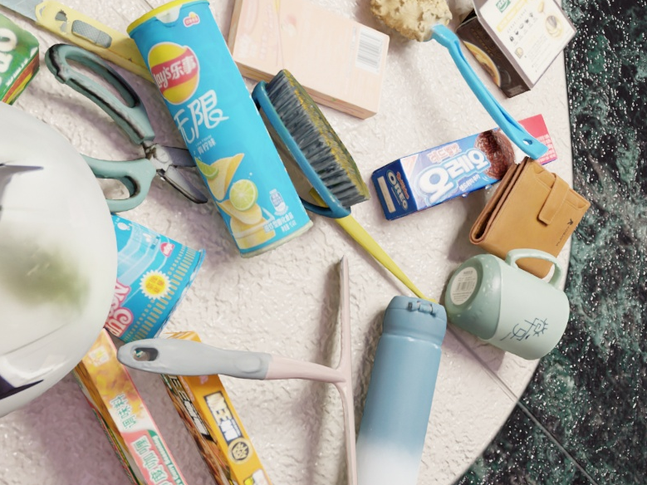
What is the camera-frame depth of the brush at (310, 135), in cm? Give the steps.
Edges: (277, 73), (346, 216)
True span across the line of sight ≈ 14.4 cm
Apparent span = √((346 - 277)² + (216 - 73)²) = 159 px
Focal length ≈ 760 px
Depth = focal length × true span / apparent span = 760 × 14.4 / 159 = 68.8 cm
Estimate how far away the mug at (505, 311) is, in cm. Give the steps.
Edges: (443, 304), (569, 304)
True span across the line of sight ≈ 13.0 cm
Apparent span = 569 - 443 = 126 px
Depth = focal length × true span / apparent span = 760 × 13.0 / 126 = 78.4 cm
